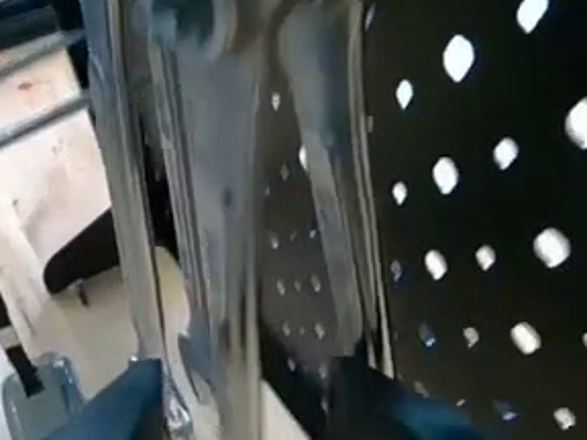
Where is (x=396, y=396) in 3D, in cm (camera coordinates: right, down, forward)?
(1.3, 2.3, 8.9)

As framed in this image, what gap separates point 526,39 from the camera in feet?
0.35

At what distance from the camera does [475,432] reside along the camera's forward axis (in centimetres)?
7.9

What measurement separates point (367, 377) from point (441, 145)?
0.179ft

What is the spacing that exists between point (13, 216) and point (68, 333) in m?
0.12

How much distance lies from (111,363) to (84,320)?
0.118ft

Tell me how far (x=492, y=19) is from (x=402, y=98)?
0.03m

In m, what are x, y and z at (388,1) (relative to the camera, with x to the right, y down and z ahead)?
(0.016, -0.040, 0.127)

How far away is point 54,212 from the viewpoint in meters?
0.42

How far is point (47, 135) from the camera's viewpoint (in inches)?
19.53

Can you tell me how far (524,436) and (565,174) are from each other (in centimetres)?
6.0

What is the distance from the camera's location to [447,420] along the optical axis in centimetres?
8.2

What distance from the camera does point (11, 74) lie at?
0.58 meters

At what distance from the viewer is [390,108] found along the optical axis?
13.9 centimetres

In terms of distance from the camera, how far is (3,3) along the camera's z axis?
2.090 ft

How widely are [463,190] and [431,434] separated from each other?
0.211 feet

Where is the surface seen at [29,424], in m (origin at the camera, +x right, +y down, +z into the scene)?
(-0.092, 0.071, 0.214)

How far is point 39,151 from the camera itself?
0.48 meters
